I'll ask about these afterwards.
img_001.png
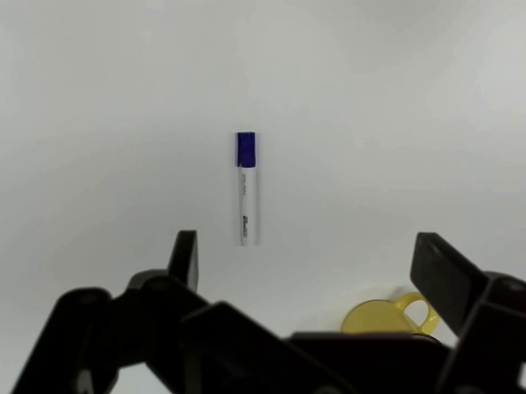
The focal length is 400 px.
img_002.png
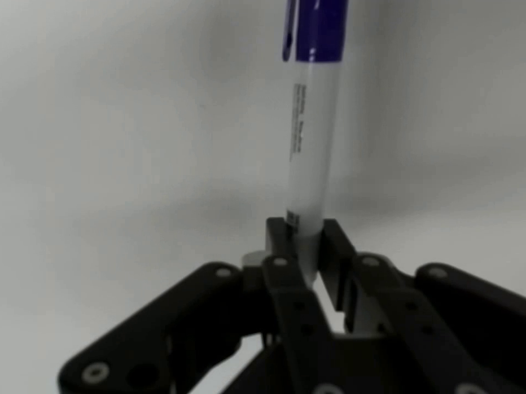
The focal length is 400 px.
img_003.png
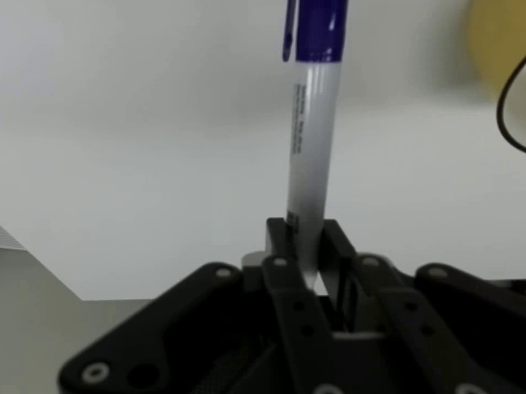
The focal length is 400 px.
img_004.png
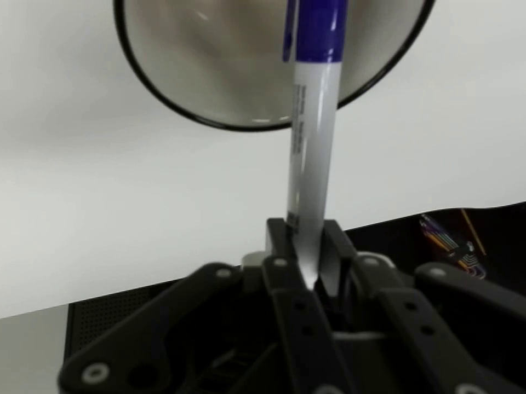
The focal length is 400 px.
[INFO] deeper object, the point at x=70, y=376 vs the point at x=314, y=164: point at x=314, y=164
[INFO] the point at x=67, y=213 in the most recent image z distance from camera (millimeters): 337
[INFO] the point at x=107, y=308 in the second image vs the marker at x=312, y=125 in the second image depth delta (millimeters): 125
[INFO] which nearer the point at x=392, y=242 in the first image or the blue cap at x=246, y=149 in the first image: blue cap at x=246, y=149 in the first image
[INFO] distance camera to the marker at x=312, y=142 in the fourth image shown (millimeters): 142
